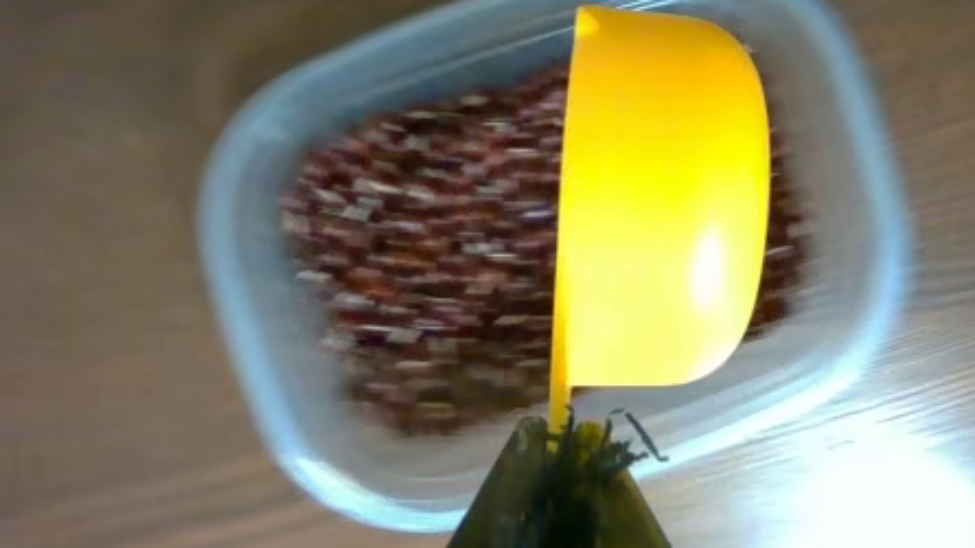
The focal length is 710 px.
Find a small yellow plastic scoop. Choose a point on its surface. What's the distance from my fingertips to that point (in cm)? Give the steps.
Where the fingertips would meet: pixel (566, 455), depth ≈ 9.5 cm
Small yellow plastic scoop: pixel (664, 176), depth ≈ 9.3 cm
Forward = object depth - fingertip depth = 9.3 - 9.5 = -0.2 cm
Right of the fingertips ≈ 1.3 cm
Down from the fingertips ≈ -3.7 cm
Straight-line distance = sqrt(forward^2 + right^2 + down^2) = sqrt((-0.2)^2 + 1.3^2 + (-3.7)^2) = 3.9 cm
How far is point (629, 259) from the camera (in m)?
0.09
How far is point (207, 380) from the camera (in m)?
0.23
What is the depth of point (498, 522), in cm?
6.5
